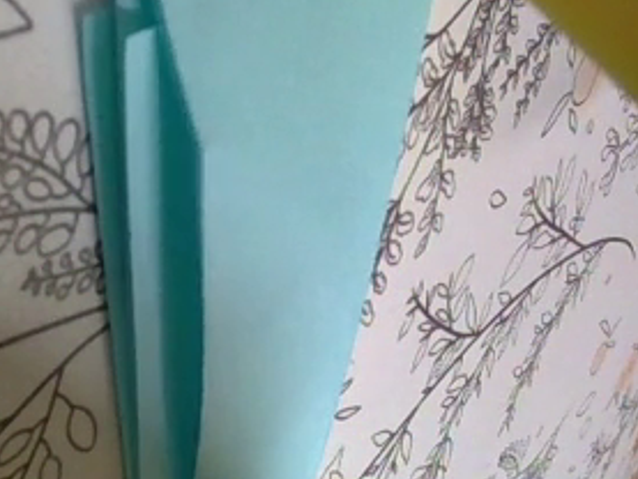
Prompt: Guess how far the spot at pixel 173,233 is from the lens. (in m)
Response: It's roughly 0.067m from the lens.

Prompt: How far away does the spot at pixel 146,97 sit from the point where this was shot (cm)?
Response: Looks like 6.0cm.

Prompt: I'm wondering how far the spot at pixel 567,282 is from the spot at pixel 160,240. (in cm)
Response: About 11.6cm apart.

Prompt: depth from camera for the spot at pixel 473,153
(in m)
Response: That's 0.113m.

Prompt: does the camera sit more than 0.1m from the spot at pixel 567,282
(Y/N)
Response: Y

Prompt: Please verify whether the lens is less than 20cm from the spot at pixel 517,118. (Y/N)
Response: Y

